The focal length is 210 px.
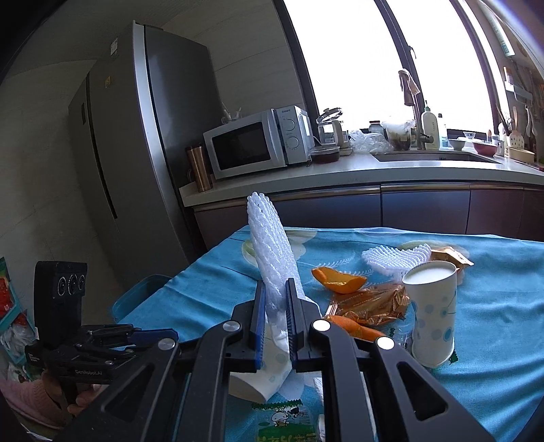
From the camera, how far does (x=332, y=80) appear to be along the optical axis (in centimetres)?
93.5

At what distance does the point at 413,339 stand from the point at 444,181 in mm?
566

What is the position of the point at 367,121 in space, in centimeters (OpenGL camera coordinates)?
(51.4, 62.7, -93.9)

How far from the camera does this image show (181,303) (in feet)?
1.031

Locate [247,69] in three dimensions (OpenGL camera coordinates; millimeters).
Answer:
(-151, 979, -936)

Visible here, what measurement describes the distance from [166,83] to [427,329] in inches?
43.88

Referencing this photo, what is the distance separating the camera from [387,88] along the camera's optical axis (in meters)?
0.848

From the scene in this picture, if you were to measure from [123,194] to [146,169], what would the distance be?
0.841 ft

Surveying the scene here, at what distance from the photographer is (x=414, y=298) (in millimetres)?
136

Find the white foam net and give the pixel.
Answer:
[272,251]

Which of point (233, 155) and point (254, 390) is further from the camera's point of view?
point (233, 155)

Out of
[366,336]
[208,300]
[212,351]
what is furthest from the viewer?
[208,300]

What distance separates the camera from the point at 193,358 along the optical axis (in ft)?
0.206

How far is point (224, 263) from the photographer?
0.404 meters

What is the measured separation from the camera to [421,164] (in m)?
0.506

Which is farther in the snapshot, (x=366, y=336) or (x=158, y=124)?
(x=158, y=124)

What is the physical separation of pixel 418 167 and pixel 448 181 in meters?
0.121

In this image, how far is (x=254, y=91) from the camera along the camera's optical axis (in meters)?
1.002
